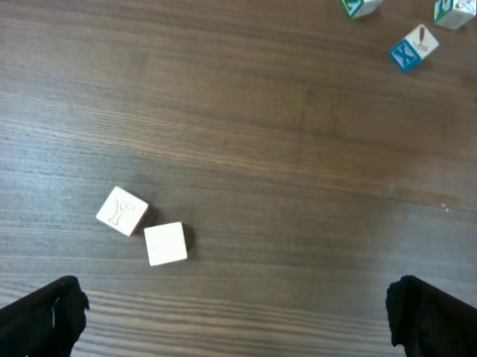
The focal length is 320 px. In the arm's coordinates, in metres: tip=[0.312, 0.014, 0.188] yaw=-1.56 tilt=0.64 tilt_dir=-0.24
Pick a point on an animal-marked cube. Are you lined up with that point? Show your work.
Animal-marked cube: at (417, 45)
Where the gripper would land, going straight down: (199, 252)
Gap right in the picture ~ 0.217 m
Gap up in the picture ~ 0.212 m
Picture right, in the arm's axes = (cos(yaw), sin(yaw)) = (cos(-1.56), sin(-1.56)) = (0.011, -1.000)
Picture up, in the arm's axes = (-sin(yaw), cos(yaw)) = (1.000, 0.011)
Move = gap right * picture right + gap up * picture up = 0.217 * (0.011, -1.000) + 0.212 * (1.000, 0.011) = (0.214, -0.215) m
Goal = tip + move = (0.312, 0.014) + (0.214, -0.215) = (0.526, -0.201) m
Length of the move = sqrt(0.214**2 + (-0.215)**2) = 0.303 m
Lined up (within 0.02 m)? 0.303 >= 0.02, so no
